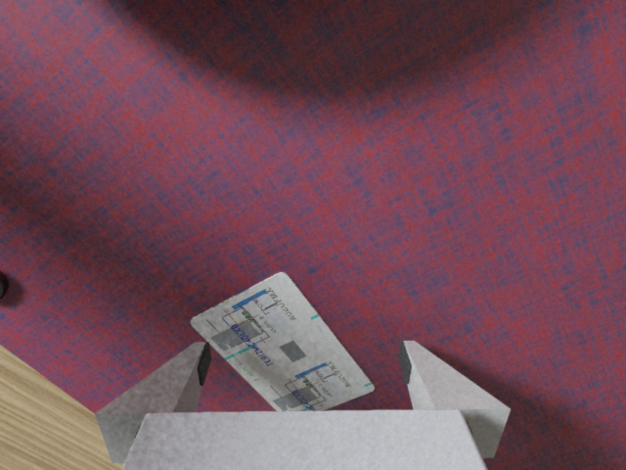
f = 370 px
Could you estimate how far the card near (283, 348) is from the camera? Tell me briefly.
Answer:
Maybe 17.8 centimeters.
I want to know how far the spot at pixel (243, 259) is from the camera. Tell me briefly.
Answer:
15.6 centimeters.
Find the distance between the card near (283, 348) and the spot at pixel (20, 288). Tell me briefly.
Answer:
approx 12.1 centimeters
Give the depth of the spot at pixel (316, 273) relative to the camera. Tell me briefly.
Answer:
Approximately 15.9 centimeters.
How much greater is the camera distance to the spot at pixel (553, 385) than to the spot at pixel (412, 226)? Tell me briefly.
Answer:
Roughly 4.2 centimeters.
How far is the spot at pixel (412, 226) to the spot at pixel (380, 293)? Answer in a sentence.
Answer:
That's roughly 3.4 centimeters.
